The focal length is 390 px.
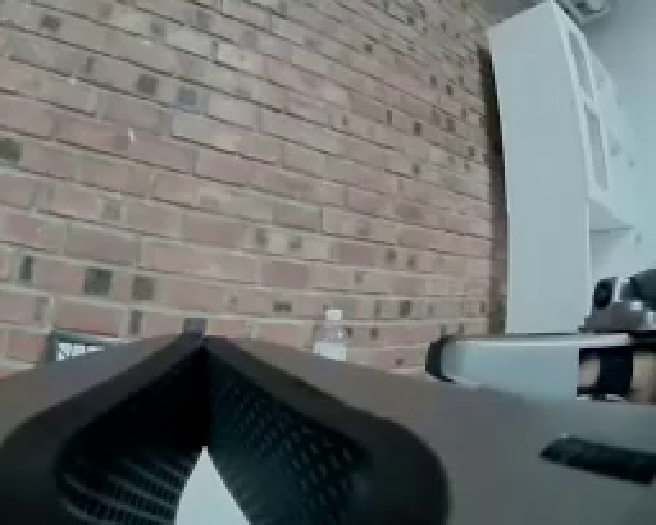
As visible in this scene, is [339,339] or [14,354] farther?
[339,339]

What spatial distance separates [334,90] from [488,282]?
79.7cm

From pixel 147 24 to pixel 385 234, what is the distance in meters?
0.715

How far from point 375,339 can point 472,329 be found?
1.392ft

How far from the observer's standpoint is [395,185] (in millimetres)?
994

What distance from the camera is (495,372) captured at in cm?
21.6

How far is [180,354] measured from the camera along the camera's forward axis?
0.104 meters

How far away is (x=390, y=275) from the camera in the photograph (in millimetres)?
985

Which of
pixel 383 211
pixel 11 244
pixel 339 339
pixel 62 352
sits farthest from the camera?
pixel 383 211

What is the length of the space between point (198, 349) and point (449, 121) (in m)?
1.217

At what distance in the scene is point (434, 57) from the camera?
3.718 ft

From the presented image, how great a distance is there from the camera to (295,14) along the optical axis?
782 millimetres

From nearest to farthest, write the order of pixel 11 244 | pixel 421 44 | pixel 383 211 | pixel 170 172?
1. pixel 11 244
2. pixel 170 172
3. pixel 383 211
4. pixel 421 44

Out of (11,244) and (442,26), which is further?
(442,26)

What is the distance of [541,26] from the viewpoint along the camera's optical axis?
111.5 centimetres

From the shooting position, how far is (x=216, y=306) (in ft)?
2.277

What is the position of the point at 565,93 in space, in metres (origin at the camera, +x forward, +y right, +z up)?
(1.087, 0.750, 0.453)

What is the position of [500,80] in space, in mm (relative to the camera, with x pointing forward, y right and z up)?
(1251, 629, 579)

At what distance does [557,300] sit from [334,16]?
3.242 ft

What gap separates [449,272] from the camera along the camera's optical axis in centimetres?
114.5

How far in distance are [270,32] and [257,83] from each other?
5.46 inches

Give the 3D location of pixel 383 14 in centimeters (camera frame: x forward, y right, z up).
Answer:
(98.6, 19.7, 69.2)

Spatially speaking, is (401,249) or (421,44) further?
(421,44)
